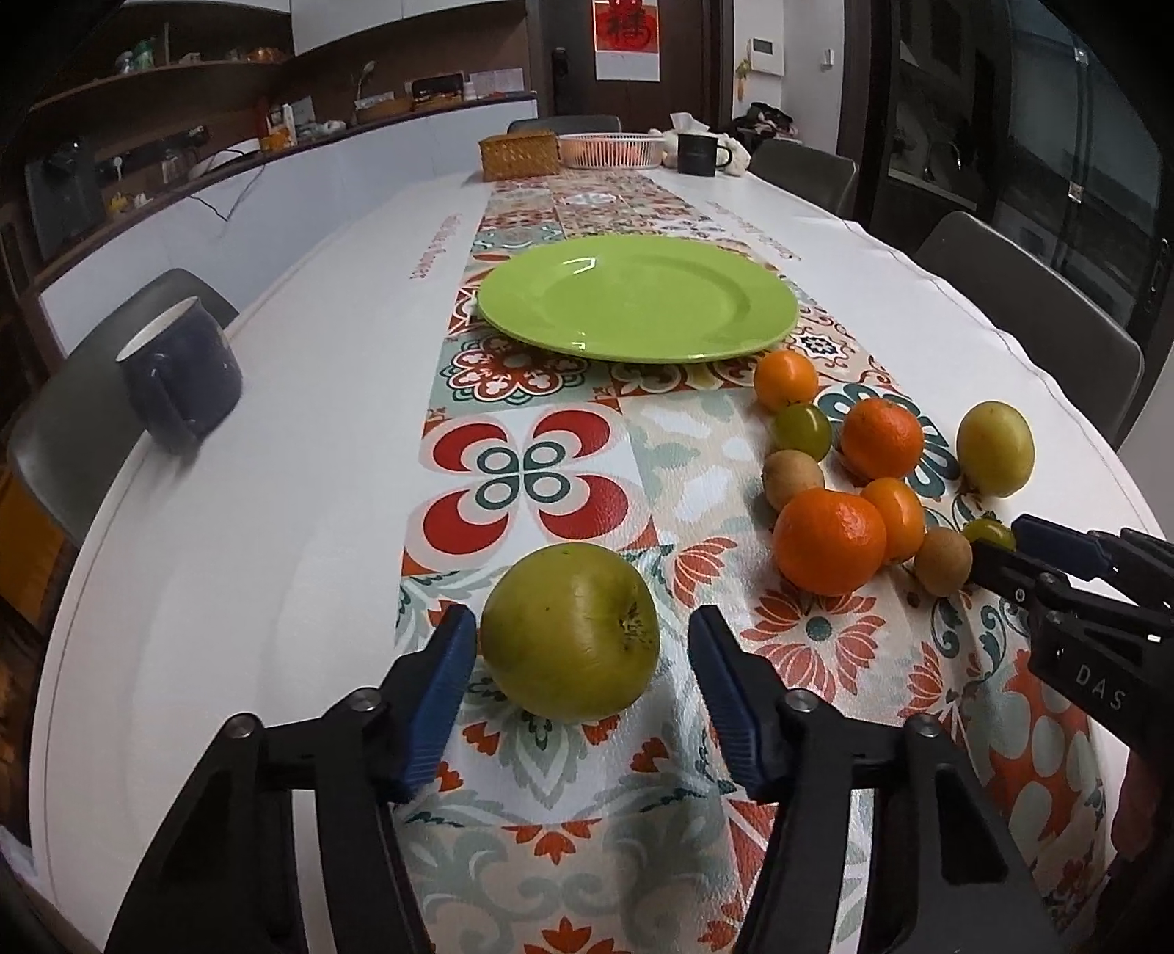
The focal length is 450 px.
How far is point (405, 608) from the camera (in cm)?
15.4
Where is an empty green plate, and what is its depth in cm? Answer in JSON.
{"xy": [637, 296], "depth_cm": 29.8}
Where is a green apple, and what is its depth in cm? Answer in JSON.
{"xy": [571, 632], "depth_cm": 10.2}
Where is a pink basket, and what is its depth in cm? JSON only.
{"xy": [611, 150], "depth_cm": 75.5}
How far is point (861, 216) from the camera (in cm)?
143.4
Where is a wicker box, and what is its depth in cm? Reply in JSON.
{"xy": [518, 153], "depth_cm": 71.3}
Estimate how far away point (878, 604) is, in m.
0.144
